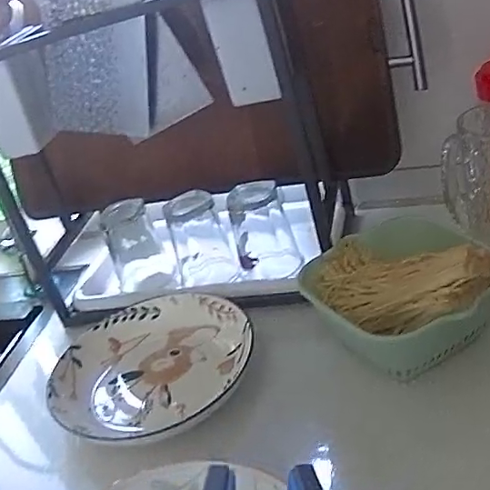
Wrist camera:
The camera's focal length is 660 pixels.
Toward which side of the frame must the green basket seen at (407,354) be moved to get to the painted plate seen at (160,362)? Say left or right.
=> left
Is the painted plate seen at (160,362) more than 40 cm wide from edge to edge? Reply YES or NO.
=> NO
